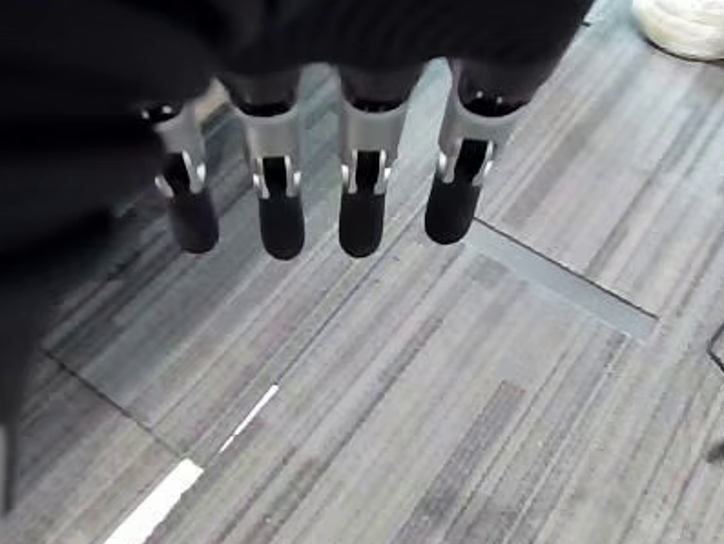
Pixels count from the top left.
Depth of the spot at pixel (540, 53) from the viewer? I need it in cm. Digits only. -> 8.8
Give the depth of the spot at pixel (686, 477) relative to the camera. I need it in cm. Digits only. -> 54.2
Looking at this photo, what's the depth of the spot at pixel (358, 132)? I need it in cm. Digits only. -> 16.1
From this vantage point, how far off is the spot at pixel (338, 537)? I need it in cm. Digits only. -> 50.5
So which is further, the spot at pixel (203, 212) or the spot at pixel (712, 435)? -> spot at pixel (712, 435)
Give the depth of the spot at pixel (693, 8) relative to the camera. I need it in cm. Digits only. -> 89.8
